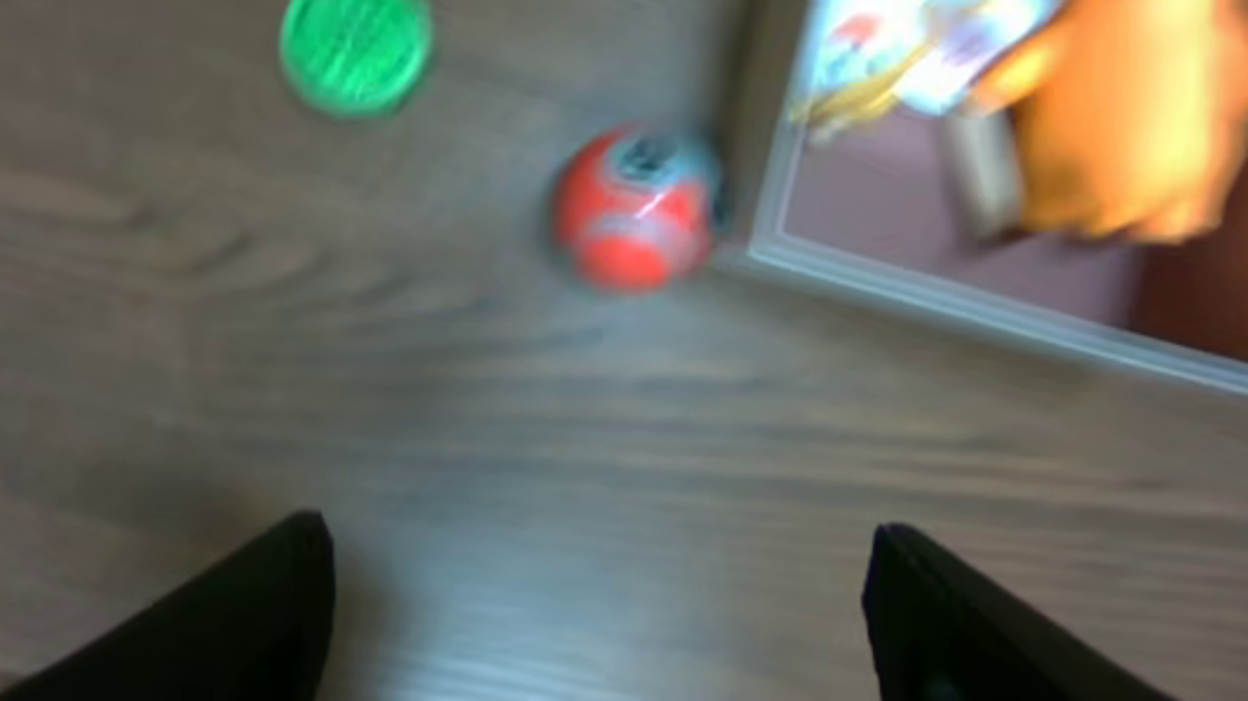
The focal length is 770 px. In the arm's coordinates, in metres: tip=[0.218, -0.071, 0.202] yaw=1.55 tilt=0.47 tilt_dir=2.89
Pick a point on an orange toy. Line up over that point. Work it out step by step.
Orange toy: pixel (1169, 57)
Spot straight below the gripper: (541, 366)
Offset right in the picture ≈ 0.216 m
Offset up in the picture ≈ 0.114 m
Picture right, in the arm's axes = (cos(yaw), sin(yaw)) = (cos(1.55), sin(1.55)) = (0.021, 1.000)
Picture up, in the arm's axes = (-sin(yaw), cos(yaw)) = (-1.000, 0.021)
Move = offset right × picture right + offset up × picture up = 0.216 × (0.021, 1.000) + 0.114 × (-1.000, 0.021) = (-0.109, 0.218) m
New position = tip + move = (0.218, -0.071) + (-0.109, 0.218) = (0.109, 0.147) m
Distance to move = √((-0.109)² + 0.218²) = 0.244 m
Lined up before moving (within 0.02 m)? 0.244 ≥ 0.02, so no
